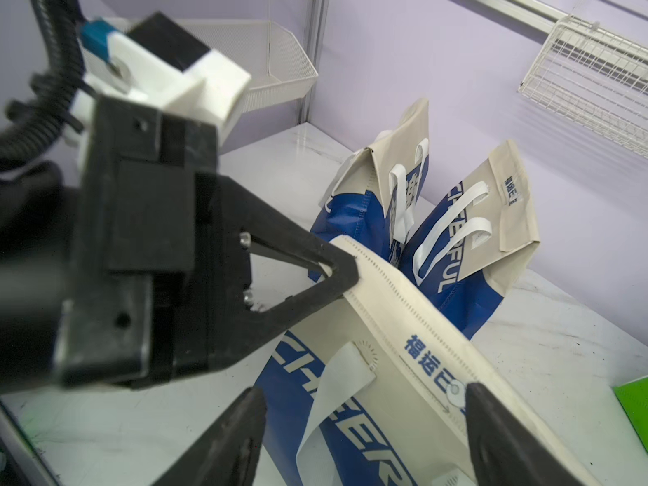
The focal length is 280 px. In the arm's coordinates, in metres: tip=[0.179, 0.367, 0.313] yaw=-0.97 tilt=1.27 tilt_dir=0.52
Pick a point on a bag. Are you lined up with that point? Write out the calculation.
Bag: pixel (393, 309)
Going straight down, the gripper lands at: (309, 479)
Error right in the picture ≈ 0.021 m
Error up in the picture ≈ 0.051 m
Picture right, in the arm's axes = (cos(yaw), sin(yaw)) = (cos(-0.97), sin(-0.97)) = (0.565, -0.825)
Picture up, in the arm's axes = (-sin(yaw), cos(yaw)) = (0.825, 0.565)
Move = error right × picture right + error up × picture up = 0.021 × (0.565, -0.825) + 0.051 × (0.825, 0.565) = (0.054, 0.011) m
Goal = tip + move = (0.179, 0.367) + (0.054, 0.011) = (0.233, 0.378) m
Length of the move = √(0.054² + 0.011²) = 0.055 m
Lined up (within 0.02 m)? 0.055 ≥ 0.02, so no
